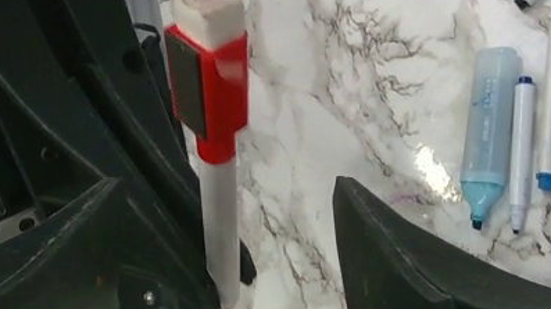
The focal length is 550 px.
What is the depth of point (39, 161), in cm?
19.0
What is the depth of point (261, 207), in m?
0.417
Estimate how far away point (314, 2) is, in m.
0.447
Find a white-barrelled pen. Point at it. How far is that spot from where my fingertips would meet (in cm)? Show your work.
Where the fingertips would meet: at (228, 190), depth: about 14.9 cm
White-barrelled pen: at (526, 93), depth: about 29.3 cm
Ahead = object depth - fingertip depth = 29.3 - 14.9 = 14.4 cm
Right of the fingertips: about 15.5 cm
Down from the fingertips: about -3.3 cm
Total distance = sqrt(ahead^2 + right^2 + down^2) = sqrt(14.4^2 + 15.5^2 + (-3.3)^2) = 21.4 cm
